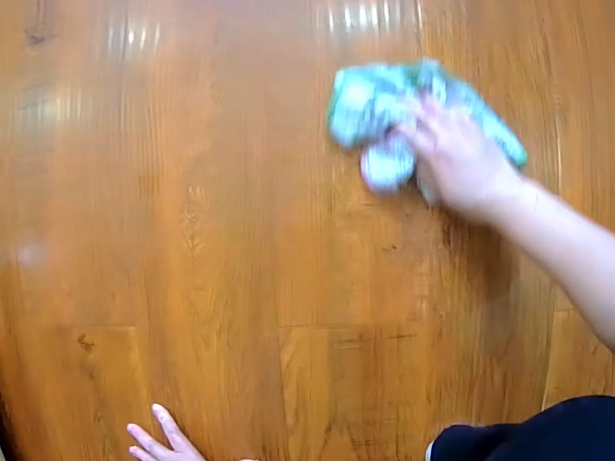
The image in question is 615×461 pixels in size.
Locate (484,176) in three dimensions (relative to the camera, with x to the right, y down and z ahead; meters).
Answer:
(0.165, -0.054, 0.380)

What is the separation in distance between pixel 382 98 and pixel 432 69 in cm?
6.9

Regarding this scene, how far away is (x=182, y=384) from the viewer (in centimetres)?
46.8

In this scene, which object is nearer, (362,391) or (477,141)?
(477,141)

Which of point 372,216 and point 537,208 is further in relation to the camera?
point 372,216

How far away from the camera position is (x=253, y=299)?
46.0 centimetres

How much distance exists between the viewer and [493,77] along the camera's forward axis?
0.440 m

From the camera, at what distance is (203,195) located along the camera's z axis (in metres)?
0.450

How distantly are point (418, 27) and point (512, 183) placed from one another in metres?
0.211

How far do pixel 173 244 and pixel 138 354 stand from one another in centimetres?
14.0

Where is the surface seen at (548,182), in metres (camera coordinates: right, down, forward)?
(0.284, -0.064, 0.452)

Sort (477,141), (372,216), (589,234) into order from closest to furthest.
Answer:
(589,234)
(477,141)
(372,216)

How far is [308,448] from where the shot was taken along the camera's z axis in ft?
1.548

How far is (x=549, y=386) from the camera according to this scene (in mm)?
473

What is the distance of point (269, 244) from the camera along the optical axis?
455 millimetres

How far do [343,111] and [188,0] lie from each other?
234mm

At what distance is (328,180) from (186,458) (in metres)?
0.346

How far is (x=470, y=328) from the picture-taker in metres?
0.464

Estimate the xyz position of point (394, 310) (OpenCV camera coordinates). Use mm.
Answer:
(95, 87, 459)

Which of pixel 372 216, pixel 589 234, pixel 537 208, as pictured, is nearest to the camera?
pixel 589 234

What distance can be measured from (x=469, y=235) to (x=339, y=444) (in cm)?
29.4

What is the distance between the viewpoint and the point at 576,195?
456 mm

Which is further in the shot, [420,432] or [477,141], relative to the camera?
[420,432]
